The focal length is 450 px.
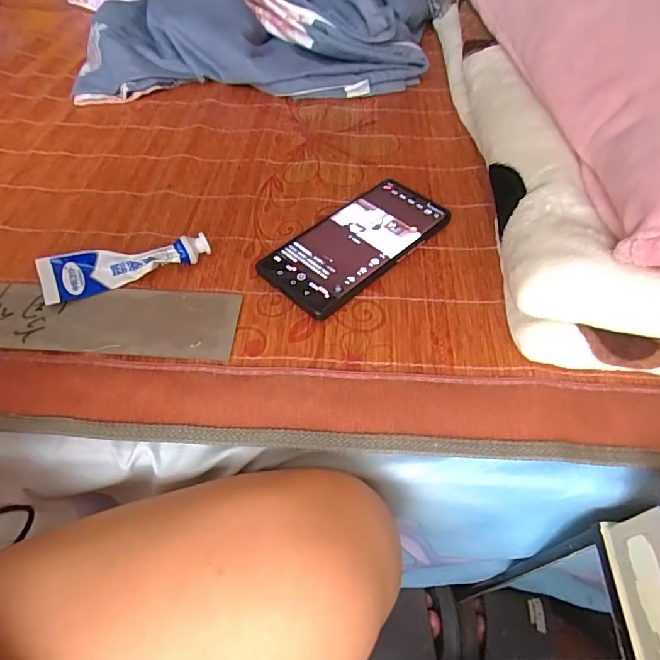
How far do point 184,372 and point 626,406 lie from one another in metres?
0.291

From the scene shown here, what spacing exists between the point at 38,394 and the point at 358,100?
466 millimetres

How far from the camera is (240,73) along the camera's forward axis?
0.546m

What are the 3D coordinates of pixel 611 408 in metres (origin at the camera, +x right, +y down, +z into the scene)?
(0.180, 0.050, 0.288)

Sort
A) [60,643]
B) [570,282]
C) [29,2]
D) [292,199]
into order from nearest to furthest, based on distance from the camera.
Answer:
[60,643] → [570,282] → [292,199] → [29,2]

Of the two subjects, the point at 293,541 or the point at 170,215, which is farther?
the point at 170,215

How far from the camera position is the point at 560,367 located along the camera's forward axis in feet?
0.997

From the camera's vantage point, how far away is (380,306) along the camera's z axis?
0.339 meters

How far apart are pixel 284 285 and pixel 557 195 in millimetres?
204

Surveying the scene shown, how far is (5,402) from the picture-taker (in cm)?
28.8

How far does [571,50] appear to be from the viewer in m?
0.385

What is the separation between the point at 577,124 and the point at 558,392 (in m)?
0.209

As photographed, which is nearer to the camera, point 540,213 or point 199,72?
point 540,213

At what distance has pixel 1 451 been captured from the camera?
0.973 ft

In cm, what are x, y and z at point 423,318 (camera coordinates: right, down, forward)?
(7.0, -0.9, 33.3)

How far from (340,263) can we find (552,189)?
16.0 centimetres

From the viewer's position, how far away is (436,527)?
370mm

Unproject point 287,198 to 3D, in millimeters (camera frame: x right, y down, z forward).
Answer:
(-41, -125, 421)

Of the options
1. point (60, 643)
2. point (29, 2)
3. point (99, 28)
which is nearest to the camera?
point (60, 643)

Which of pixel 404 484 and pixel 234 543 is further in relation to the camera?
pixel 404 484

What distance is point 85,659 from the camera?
200 millimetres

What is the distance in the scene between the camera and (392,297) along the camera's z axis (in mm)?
345

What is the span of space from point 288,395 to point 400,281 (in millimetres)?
129
